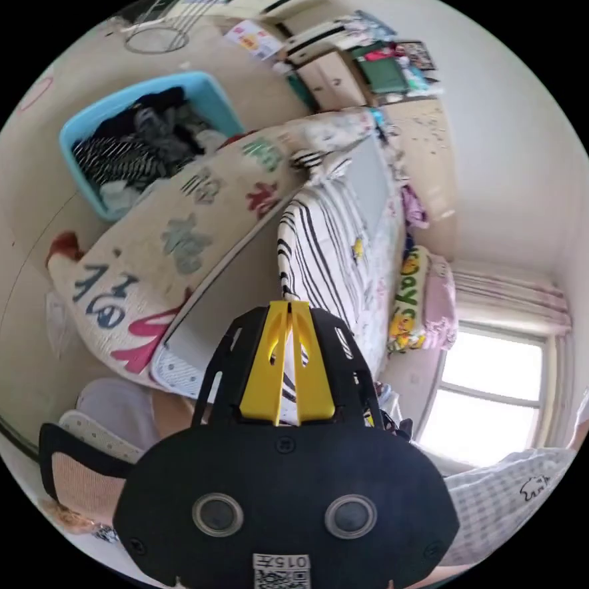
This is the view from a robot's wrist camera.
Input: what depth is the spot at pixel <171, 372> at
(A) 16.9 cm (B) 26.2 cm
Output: B
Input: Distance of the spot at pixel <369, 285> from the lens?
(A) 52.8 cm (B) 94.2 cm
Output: B
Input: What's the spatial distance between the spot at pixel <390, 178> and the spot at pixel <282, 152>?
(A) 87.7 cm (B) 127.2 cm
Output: B
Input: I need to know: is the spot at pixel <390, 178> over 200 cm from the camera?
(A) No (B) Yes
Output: A
